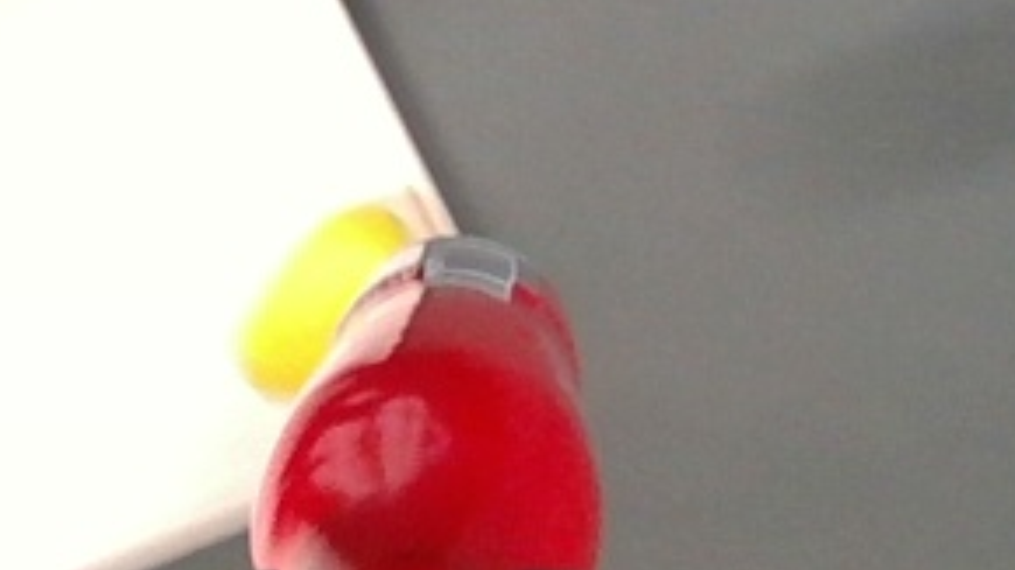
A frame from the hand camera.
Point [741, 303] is 0.0 cm above the tabletop.
